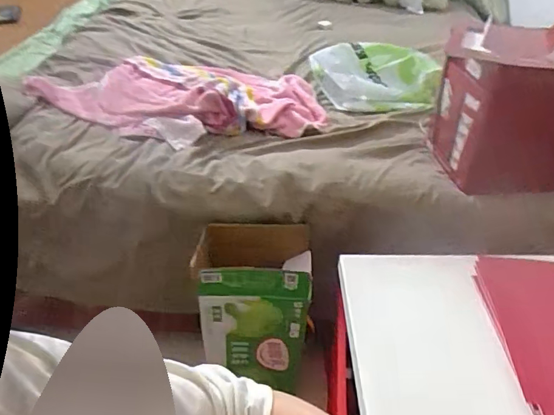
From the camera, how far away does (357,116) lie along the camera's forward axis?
3.436 feet

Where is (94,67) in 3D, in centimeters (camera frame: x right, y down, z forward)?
(-46.6, -35.7, 116.2)

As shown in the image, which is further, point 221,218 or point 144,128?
point 144,128

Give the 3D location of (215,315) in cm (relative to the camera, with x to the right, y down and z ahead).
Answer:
(-10.3, 18.4, 77.0)

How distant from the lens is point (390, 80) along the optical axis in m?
1.12

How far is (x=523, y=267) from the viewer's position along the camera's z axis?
0.52 m

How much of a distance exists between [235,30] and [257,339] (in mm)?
1013

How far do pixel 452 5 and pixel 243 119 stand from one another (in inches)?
48.05

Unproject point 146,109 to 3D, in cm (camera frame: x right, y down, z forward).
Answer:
(-28.6, -21.5, 99.7)

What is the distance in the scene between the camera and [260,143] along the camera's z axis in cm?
95.6

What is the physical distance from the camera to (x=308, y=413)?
371 millimetres

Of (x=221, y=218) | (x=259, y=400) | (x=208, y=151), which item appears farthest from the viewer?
(x=208, y=151)

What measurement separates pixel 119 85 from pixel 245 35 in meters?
0.47

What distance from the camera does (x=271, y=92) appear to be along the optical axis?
109.4 centimetres

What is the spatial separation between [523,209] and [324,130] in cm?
41.2

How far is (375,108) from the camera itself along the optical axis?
108.2 cm

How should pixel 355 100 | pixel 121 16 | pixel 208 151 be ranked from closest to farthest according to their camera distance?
pixel 208 151 < pixel 355 100 < pixel 121 16

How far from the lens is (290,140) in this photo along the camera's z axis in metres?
0.94

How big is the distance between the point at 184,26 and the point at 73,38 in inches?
14.60

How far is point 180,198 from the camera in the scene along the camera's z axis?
79.8 cm

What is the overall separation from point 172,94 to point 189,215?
0.34 meters

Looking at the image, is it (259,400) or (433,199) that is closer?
(259,400)

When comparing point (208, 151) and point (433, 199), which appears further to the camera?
point (208, 151)
